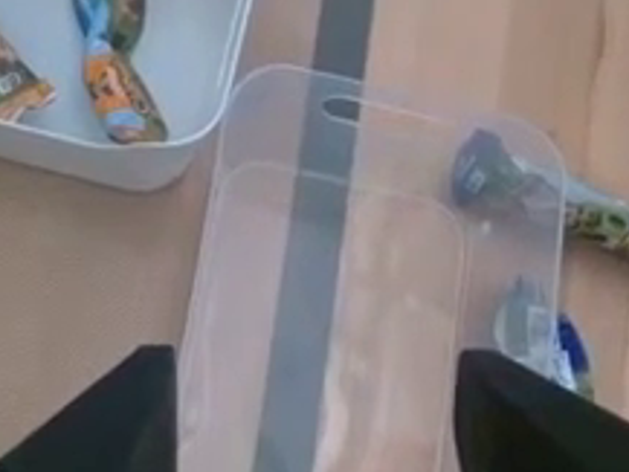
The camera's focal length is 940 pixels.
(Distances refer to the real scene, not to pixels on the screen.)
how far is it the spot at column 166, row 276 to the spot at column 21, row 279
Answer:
64 millimeters.
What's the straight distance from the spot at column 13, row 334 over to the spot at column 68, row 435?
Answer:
341 millimeters.
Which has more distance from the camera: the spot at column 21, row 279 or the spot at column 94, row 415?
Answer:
The spot at column 21, row 279.
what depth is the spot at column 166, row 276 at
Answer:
424 millimeters.
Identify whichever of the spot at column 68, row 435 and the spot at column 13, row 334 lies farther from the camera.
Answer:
The spot at column 13, row 334.
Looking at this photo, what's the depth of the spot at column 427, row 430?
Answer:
432 millimeters.
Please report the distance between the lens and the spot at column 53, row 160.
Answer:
405 millimeters.
